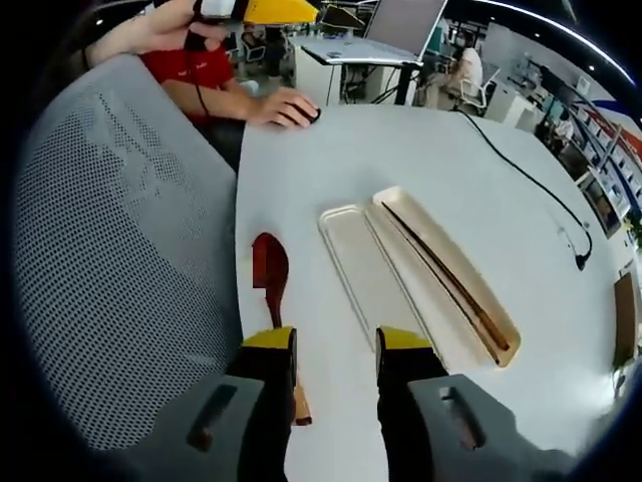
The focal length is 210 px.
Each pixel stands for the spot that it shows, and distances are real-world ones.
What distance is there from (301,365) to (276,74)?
4.067 m

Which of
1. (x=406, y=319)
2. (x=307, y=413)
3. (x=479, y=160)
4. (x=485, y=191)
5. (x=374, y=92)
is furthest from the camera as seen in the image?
(x=374, y=92)

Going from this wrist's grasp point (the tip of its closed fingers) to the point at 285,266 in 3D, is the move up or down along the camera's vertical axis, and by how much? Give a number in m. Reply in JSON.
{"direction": "up", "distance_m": 0.024}

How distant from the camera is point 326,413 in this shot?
131 millimetres

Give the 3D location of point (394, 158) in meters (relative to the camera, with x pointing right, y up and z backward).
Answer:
(0.100, 0.122, -0.314)

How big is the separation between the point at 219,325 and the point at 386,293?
6.64 inches

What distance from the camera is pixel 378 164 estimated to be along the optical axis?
0.302 meters

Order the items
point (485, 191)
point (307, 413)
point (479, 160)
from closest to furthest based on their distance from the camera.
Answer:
point (307, 413)
point (485, 191)
point (479, 160)

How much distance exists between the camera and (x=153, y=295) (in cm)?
11.6

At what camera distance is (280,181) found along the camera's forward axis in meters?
0.276

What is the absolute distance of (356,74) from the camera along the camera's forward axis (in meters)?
2.077

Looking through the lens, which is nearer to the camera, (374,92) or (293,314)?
(293,314)

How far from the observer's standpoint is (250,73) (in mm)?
2894

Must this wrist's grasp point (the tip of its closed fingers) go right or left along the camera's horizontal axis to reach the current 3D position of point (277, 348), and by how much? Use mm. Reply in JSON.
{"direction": "left", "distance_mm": 36}

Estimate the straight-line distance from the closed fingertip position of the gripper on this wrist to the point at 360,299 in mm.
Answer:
65

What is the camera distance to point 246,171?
0.289m

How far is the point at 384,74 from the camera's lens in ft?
5.146

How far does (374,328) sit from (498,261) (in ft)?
0.618

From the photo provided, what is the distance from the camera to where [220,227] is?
231 millimetres

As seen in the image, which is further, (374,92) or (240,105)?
(374,92)

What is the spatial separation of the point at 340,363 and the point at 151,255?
0.600 feet

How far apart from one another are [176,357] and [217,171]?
0.231 m

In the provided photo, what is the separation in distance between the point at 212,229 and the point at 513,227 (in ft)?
1.396

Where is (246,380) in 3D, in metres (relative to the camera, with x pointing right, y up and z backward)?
(-0.032, -0.055, -0.061)

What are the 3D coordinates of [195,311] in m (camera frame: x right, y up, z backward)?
(-0.125, -0.070, -0.155)

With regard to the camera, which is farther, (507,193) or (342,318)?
(507,193)

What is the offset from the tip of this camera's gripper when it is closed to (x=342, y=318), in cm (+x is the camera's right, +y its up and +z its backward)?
(-0.2, -2.0, -5.3)
